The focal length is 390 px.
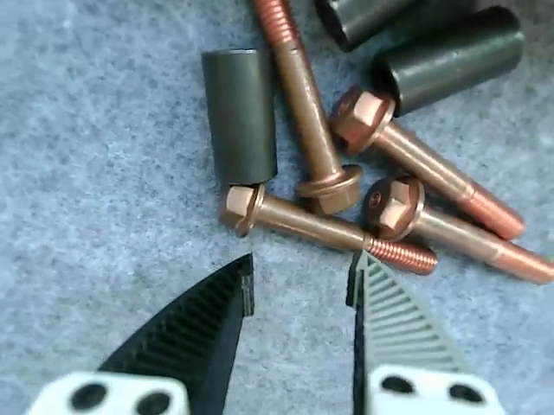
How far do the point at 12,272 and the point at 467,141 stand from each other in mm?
165

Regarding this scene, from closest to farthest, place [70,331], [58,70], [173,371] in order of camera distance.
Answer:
1. [173,371]
2. [58,70]
3. [70,331]

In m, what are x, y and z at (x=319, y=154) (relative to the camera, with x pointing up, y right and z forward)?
(0.017, 0.014, 0.125)

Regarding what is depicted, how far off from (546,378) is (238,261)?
15.7cm

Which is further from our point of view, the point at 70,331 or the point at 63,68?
the point at 70,331

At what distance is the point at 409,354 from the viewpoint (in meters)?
0.085

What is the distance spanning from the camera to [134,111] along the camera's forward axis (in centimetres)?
12.4

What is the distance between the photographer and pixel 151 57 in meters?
0.120

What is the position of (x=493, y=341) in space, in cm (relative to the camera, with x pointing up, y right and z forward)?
(-5.8, 9.3, 16.8)

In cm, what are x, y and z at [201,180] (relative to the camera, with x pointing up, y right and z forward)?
(0.9, -2.6, 13.3)

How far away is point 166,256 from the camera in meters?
0.140

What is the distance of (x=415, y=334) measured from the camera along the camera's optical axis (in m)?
0.091

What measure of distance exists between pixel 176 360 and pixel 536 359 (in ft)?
0.549

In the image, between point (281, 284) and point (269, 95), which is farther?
point (281, 284)

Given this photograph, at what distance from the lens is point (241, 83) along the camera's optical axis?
0.374 feet

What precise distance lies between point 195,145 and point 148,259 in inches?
1.76

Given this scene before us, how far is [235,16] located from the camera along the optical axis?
4.66 inches

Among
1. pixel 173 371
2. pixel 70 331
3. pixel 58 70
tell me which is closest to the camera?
pixel 173 371

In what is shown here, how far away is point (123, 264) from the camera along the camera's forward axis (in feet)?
0.456

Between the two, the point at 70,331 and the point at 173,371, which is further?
the point at 70,331

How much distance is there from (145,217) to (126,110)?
0.036 metres

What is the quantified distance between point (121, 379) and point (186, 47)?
93mm

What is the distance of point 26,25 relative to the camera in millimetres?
113
